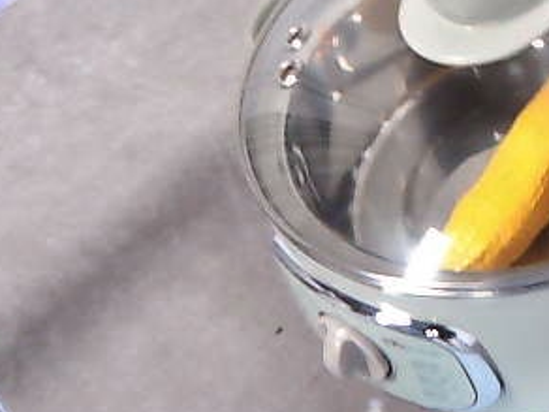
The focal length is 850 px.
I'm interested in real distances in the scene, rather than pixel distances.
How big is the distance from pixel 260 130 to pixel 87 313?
8.58 inches

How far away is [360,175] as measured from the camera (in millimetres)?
464

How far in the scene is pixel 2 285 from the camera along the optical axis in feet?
1.99

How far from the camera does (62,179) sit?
2.133 ft

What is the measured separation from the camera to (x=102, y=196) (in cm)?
62.1

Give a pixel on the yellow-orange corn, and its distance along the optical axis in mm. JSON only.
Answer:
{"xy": [533, 170], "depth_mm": 380}

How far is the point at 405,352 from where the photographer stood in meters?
0.34

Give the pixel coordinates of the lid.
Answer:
(536, 42)

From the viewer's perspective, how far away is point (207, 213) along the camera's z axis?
569 mm

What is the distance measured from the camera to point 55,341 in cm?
55.5

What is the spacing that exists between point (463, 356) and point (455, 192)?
0.548ft

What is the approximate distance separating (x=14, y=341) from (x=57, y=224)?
92 millimetres

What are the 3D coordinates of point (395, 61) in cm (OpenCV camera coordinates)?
(6.5, -7.7, 45.5)

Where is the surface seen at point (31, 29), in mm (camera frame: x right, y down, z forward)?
(-211, -153, 790)

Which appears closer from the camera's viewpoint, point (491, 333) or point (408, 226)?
point (491, 333)

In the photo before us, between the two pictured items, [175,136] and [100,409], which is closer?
[100,409]

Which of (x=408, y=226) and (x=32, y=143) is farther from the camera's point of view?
(x=32, y=143)

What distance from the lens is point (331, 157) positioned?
44.1 centimetres

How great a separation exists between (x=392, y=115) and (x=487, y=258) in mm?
130
